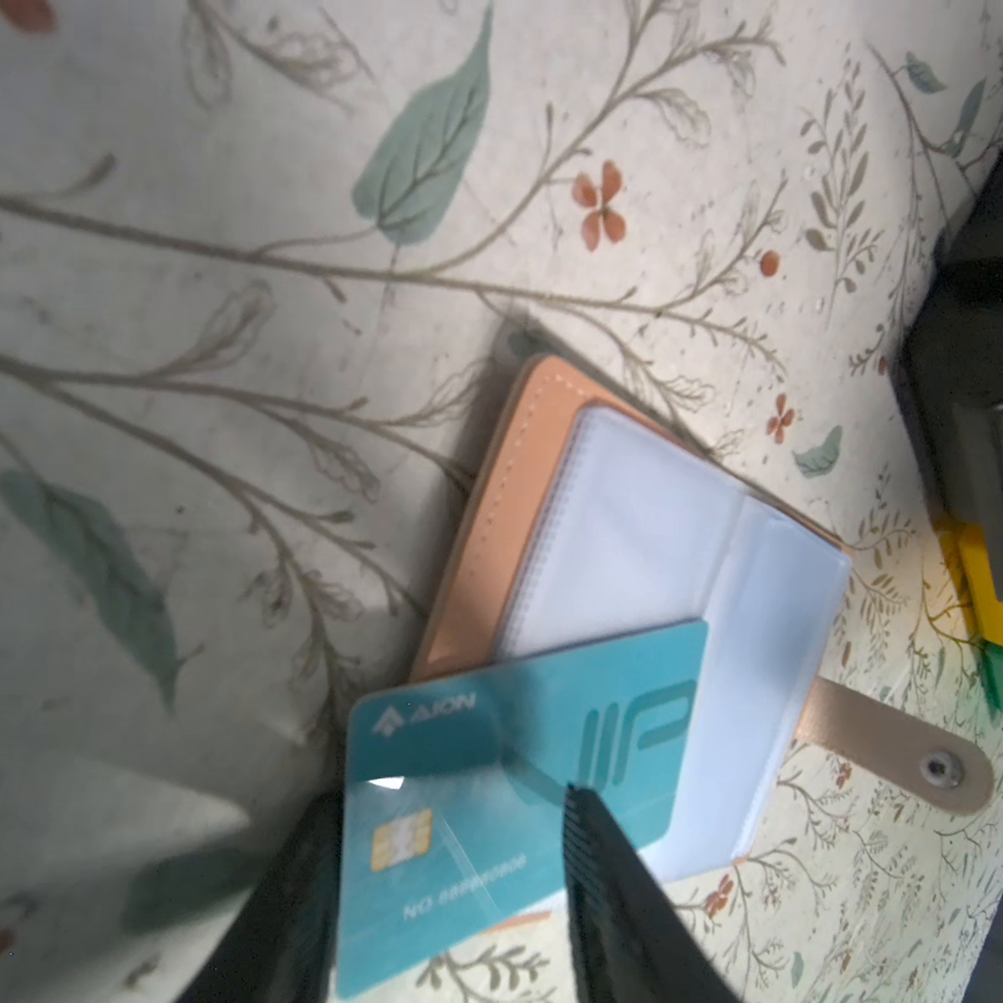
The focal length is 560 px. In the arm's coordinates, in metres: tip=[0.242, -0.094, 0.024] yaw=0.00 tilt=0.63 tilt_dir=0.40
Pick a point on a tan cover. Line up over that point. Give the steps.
Tan cover: pixel (484, 520)
Spot straight below the gripper: (436, 805)
Gap right in the picture ≈ 0.011 m
Gap up in the picture ≈ 0.047 m
Picture right, in the arm's axes = (cos(yaw), sin(yaw)) = (cos(0.00), sin(0.00)) = (1.000, 0.000)
Picture up, in the arm's axes = (-sin(yaw), cos(yaw)) = (0.000, 1.000)
Move = gap right × picture right + gap up × picture up = 0.011 × (1.000, 0.000) + 0.047 × (0.000, 1.000) = (0.011, 0.047) m
New position = tip + move = (0.242, -0.094) + (0.011, 0.047) = (0.253, -0.047) m
Length of the move = √(0.011² + 0.047²) = 0.048 m
Lined up before the move (within 0.02 m)? 0.048 ≥ 0.02, so no
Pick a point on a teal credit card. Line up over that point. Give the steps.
Teal credit card: pixel (521, 729)
Spot straight below the gripper: (436, 805)
Gap right in the picture ≈ 0.018 m
Gap up in the picture ≈ 0.008 m
Picture right, in the arm's axes = (cos(yaw), sin(yaw)) = (cos(0.00), sin(0.00)) = (1.000, 0.000)
Picture up, in the arm's axes = (-sin(yaw), cos(yaw)) = (0.000, 1.000)
Move = gap right × picture right + gap up × picture up = 0.018 × (1.000, 0.000) + 0.008 × (0.000, 1.000) = (0.018, 0.008) m
New position = tip + move = (0.242, -0.094) + (0.018, 0.008) = (0.260, -0.086) m
Length of the move = √(0.018² + 0.008²) = 0.01970 m
Lined up before the move (within 0.02 m)? 0.01970 < 0.02, so yes
